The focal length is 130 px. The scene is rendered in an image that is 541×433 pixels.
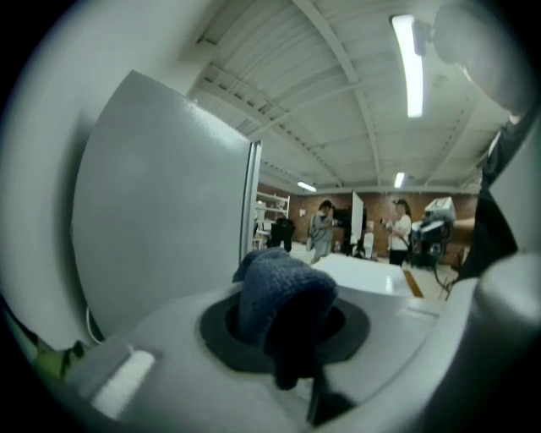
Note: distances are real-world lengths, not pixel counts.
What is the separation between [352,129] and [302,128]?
0.850 metres

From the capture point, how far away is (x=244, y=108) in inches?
57.23

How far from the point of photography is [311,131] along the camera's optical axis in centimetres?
197.6

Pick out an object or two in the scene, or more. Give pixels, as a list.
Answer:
- cloth (283, 292)

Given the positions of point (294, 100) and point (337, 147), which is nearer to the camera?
point (294, 100)

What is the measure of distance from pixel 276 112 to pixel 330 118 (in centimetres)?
81.4

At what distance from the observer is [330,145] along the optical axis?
2277 millimetres

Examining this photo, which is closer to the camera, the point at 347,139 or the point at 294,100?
the point at 294,100

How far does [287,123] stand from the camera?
1834 mm

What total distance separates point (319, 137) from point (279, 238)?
2106 millimetres

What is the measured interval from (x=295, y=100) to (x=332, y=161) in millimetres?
2018

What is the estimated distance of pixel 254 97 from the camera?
1.343 m

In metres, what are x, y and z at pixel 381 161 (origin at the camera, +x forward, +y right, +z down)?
(2.331, 2.526, -1.274)

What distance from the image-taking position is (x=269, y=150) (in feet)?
9.145

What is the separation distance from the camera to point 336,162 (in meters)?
2.946

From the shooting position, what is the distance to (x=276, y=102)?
1.421 metres

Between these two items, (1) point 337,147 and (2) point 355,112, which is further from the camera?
(1) point 337,147

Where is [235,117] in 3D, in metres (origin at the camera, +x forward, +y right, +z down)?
(1.730, -0.620, -1.599)
